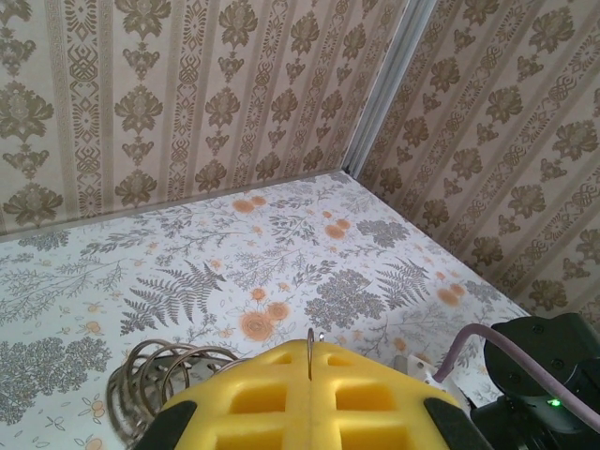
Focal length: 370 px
Q1. Distance of the surface at 255,139 from the lens (inches)?
A1. 28.2 inches

Q2. Distance of the surface at 98,195 from the lens (inches)?
A2. 22.2 inches

Q3. Distance of the surface at 103,158 from the lens (inches)?
A3. 21.0 inches

